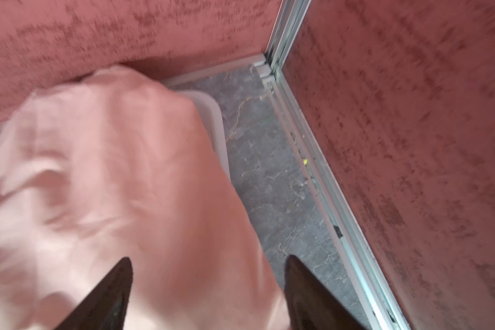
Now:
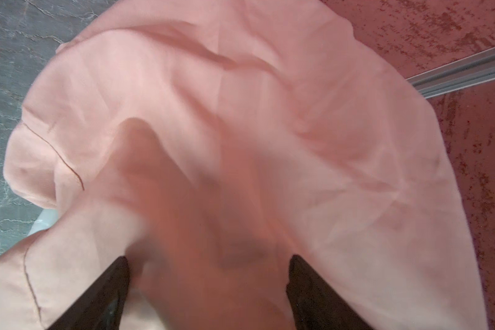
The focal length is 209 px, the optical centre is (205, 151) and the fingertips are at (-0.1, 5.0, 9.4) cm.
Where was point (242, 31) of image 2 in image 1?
[23, 162]
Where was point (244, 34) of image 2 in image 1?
[25, 163]
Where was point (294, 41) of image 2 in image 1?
[76, 131]
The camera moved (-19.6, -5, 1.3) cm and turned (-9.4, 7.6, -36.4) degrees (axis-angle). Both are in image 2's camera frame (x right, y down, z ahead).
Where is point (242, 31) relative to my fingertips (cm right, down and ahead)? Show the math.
In image 1: (23, 162)
Lens distortion: small
With the camera's turn undone = (23, 162) rotated by (9.4, -7.6, 36.4) degrees = (5, -13)
Parallax in x = 5 - 242 = -237 px
Pixels from centre = 5 - 205 = -200 px
Depth = (focal length * move right - pixels from centre * move ahead) / parallax = (209 * (-19.6) - (-200) * 1.3) / (-237) = (-4096.4 - (-260)) / (-237) = -3836.4 / (-237) = 16.2 cm
Right of the camera ≈ 2.9 cm
Down from the camera ≈ -8.7 cm
From the fingertips = (right, down, depth) - fingertips = (2.9, -8.7, 16.2) - (-0.1, 5.0, 9.4) = (3.0, -13.7, 6.8) cm
Is that point where the fingertips would close? no
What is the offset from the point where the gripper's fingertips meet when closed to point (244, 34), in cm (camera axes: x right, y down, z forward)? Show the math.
In image 1: (25, 163)
Lens distortion: small
With the camera's turn undone = (25, 163) rotated by (9.4, -7.6, 36.4) degrees = (7, -10)
Parallax in x = 7 - 244 = -237 px
Pixels from centre = 7 - 205 = -198 px
Depth = (focal length * move right - pixels from centre * move ahead) / parallax = (209 * (-19.6) - (-198) * 1.3) / (-237) = (-4096.4 - (-257.4)) / (-237) = -3839 / (-237) = 16.2 cm
Right of the camera ≈ 3.0 cm
Down from the camera ≈ -8.5 cm
From the fingertips = (right, down, depth) - fingertips = (3.0, -8.5, 16.2) - (-0.1, 5.0, 9.4) = (3.1, -13.5, 6.8) cm
Is that point where the fingertips would close? no
